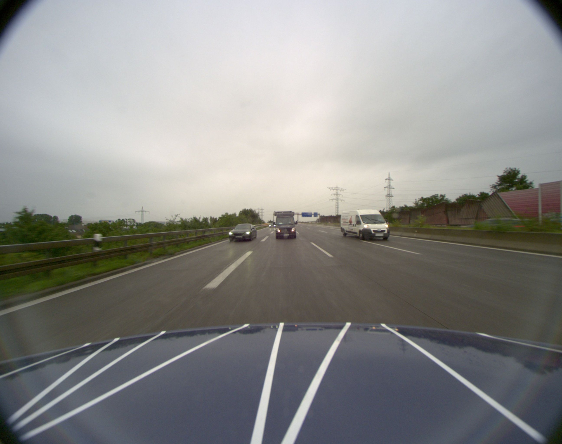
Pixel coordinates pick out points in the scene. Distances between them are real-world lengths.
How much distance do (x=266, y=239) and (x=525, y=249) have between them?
1591 cm

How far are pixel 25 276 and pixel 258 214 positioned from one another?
75.3 meters

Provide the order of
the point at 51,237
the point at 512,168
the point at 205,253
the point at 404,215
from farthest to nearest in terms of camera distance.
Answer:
the point at 404,215 > the point at 512,168 > the point at 51,237 > the point at 205,253

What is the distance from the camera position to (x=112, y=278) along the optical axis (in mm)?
6434

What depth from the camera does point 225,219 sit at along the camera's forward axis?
42562 mm

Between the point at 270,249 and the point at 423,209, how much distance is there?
4736cm

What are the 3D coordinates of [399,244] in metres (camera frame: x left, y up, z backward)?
(-7.46, -1.30, -12.51)

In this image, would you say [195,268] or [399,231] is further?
[399,231]

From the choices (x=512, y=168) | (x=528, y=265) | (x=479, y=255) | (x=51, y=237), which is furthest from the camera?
(x=512, y=168)

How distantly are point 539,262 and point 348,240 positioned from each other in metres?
9.81

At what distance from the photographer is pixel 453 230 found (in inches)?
498

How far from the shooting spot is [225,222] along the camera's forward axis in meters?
42.2

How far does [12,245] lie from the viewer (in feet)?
36.8

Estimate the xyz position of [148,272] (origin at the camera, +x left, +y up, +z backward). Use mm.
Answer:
(4855, -1748, -7154)

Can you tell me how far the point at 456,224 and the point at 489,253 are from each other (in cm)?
3424

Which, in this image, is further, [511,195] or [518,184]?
[518,184]

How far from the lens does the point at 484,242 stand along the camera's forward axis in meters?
10.4

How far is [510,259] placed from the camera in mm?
7518

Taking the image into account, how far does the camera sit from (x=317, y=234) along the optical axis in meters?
23.9

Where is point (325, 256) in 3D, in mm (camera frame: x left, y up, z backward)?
(-2029, -1503, -9140)

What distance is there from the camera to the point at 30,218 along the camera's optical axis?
11507 millimetres

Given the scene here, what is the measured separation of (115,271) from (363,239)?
610 inches
